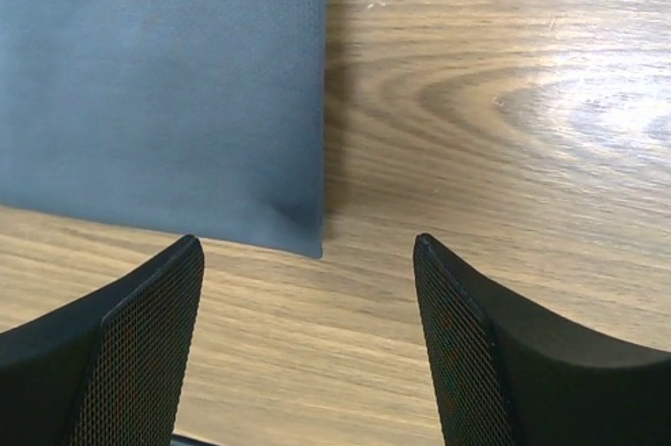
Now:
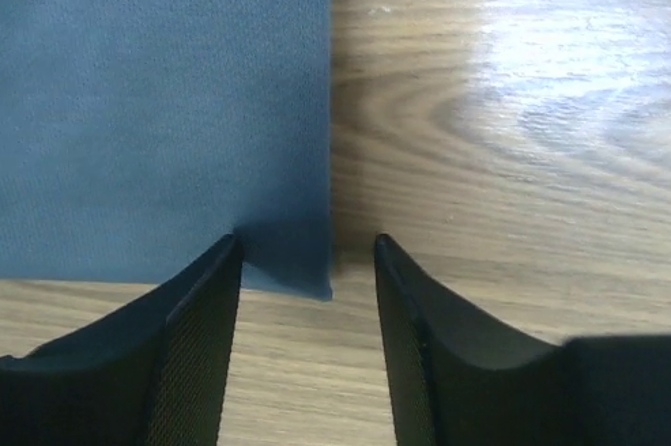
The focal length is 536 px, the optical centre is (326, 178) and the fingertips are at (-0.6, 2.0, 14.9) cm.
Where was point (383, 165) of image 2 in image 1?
[376, 139]
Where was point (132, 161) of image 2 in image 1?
[159, 122]
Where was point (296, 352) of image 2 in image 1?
[298, 312]
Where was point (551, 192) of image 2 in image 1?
[525, 172]
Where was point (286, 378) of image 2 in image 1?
[289, 337]
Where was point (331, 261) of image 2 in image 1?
[323, 226]
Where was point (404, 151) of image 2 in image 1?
[396, 128]
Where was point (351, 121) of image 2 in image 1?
[351, 99]
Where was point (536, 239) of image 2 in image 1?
[512, 216]
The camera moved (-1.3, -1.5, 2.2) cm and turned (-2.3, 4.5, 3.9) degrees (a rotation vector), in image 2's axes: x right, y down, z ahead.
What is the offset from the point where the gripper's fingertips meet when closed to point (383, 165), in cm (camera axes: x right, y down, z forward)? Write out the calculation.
Match in image 1: (376, 139)
Lens distortion: small
Corrected for the turn = (376, 139) rotated by (2.3, -4.5, -3.9) degrees = (330, 116)
Shift in x = 330 - 383 = -53 px
Pixels from centre = 330 - 326 = 4 px
Depth = (focal length * move right - pixels from centre * move ahead) / shift = (536 * (-1.3) - 4 * 2.2) / (-53) = (-696.8 - 8.8) / (-53) = -705.6 / (-53) = 13.3 cm
Right of the camera = (x - centre x) * depth / focal length = (383 - 326) * 13.3 / 536 = 1.4 cm
Down from the camera = (y - centre y) * depth / focal length = (165 - 178) * 13.3 / 536 = -0.3 cm
From the fingertips = (right, down, depth) - fingertips = (1.4, -0.3, 13.3) - (-0.6, 2.0, 14.9) = (2.0, -2.3, -1.6) cm
Between the fingers? no
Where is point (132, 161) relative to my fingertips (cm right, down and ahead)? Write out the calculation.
Match in image 1: (159, 122)
Lens distortion: small
Corrected for the turn = (159, 122) rotated by (2.3, -4.5, -3.9) degrees = (106, 112)
Shift in y = 112 - 161 = -49 px
Pixels from centre = 112 - 178 = -66 px
Depth = (focal length * move down - pixels from centre * move ahead) / shift = (536 * (-1.5) - (-66) * 2.2) / (-49) = (-804 - (-145.2)) / (-49) = -658.8 / (-49) = 13.4 cm
Right of the camera = (x - centre x) * depth / focal length = (132 - 326) * 13.4 / 536 = -4.8 cm
Down from the camera = (y - centre y) * depth / focal length = (161 - 178) * 13.4 / 536 = -0.4 cm
From the fingertips = (right, down, depth) - fingertips = (-4.8, -0.4, 13.4) - (-0.6, 2.0, 14.9) = (-4.2, -2.4, -1.5) cm
Between the fingers? no
